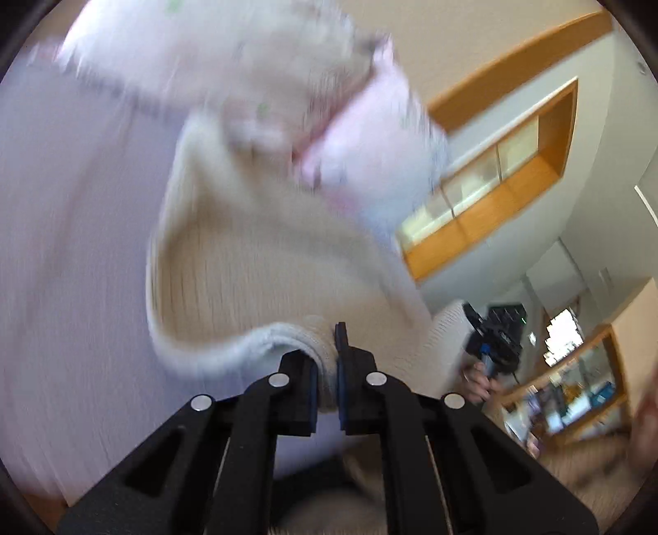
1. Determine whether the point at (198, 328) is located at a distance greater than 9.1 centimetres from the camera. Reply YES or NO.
YES
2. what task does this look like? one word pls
Folding
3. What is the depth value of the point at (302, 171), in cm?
50.2 centimetres
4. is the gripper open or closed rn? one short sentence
The gripper is nearly closed, with a small gap between its fingertips.
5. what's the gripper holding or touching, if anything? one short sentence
It has the edge of a cream knit fabric item at its fingertips.
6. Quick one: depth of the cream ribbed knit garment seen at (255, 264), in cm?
26.6 centimetres
